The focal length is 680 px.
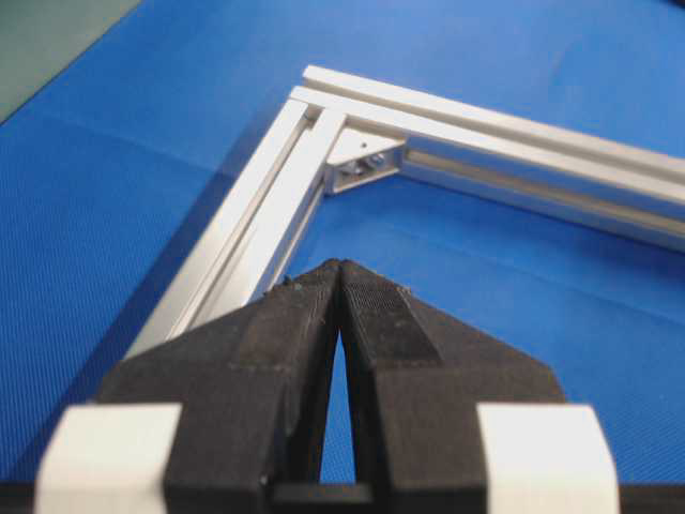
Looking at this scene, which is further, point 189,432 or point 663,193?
point 663,193

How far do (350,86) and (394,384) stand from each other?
0.879ft

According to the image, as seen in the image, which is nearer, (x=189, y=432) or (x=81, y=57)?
(x=189, y=432)

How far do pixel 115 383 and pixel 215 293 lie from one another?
180 millimetres

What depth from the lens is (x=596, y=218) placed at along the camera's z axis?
30.6cm

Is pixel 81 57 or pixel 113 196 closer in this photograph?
pixel 113 196

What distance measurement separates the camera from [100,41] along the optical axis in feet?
1.279

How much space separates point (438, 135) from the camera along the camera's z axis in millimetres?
307

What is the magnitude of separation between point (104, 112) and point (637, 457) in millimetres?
287

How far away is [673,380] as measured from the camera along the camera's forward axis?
10.30 inches

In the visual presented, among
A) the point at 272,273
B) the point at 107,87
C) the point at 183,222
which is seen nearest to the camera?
the point at 272,273

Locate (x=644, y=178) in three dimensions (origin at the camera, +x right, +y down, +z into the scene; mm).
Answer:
(136, -32, 293)

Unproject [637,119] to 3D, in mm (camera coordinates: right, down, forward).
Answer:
(168, -73, 370)

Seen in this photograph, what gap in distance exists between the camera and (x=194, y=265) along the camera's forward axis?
0.250m

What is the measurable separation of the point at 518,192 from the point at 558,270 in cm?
4.0

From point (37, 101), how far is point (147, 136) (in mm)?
65

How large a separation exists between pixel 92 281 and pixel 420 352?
0.221 m

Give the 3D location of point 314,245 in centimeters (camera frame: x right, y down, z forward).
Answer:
(-0.7, -0.3, 29.7)

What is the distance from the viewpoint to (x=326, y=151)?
30.1cm

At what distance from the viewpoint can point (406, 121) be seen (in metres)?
0.314

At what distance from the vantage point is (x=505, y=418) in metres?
0.069

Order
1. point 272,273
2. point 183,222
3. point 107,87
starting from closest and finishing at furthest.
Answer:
point 272,273 < point 183,222 < point 107,87

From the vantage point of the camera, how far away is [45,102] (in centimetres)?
35.0
